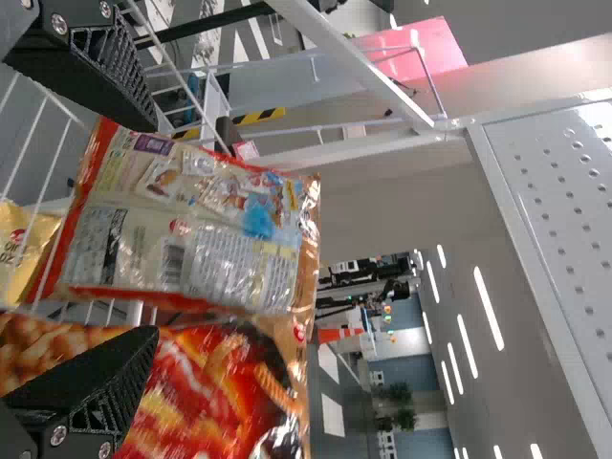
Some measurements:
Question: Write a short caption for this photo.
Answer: Robot gripper beside snack bags on a rack

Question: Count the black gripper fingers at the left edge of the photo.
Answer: There are two black gripper fingers.

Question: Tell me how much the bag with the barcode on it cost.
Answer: I can't tell the bag's price from the photo.

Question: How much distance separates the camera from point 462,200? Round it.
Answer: It's roughly 1.9m from the lens.

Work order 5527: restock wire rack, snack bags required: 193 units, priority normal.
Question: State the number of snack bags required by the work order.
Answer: 193 units

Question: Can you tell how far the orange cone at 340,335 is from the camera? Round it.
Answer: Maybe 6.0m.

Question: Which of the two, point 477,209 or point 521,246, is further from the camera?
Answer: Point 477,209 is deeper.

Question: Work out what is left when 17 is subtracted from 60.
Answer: Subtracting 17 from 60 leaves 43.

